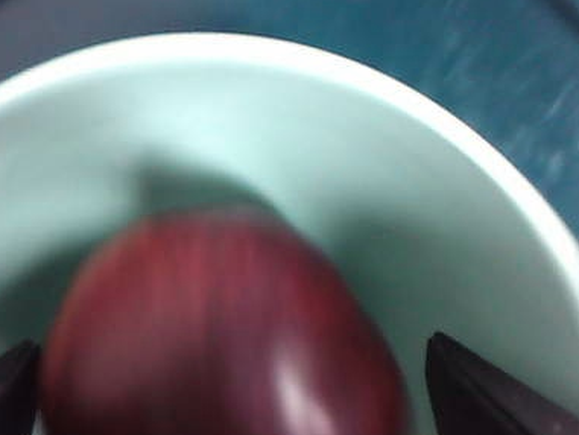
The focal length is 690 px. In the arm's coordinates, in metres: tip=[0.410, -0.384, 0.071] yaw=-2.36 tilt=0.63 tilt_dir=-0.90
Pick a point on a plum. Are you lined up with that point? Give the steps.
Plum: at (225, 390)
Spot straight below the gripper: (241, 357)
Offset right in the picture ≈ -0.005 m
Offset up in the picture ≈ -0.005 m
Picture right, in the arm's axes = (cos(yaw), sin(yaw)) = (cos(-2.36), sin(-2.36)) = (-0.710, -0.704)
Picture up, in the arm's axes = (-sin(yaw), cos(yaw)) = (0.704, -0.710)
Move = offset right × picture right + offset up × picture up = -0.005 × (-0.710, -0.704) + (-0.005) × (0.704, -0.710) = (0.000, 0.007) m
Target = tip + move = (0.410, -0.384) + (0.000, 0.007) = (0.410, -0.377) m
Length of the move = √(0.000² + 0.007²) = 0.007 m
Lined up (within 0.02 m)? 0.007 < 0.02, so yes
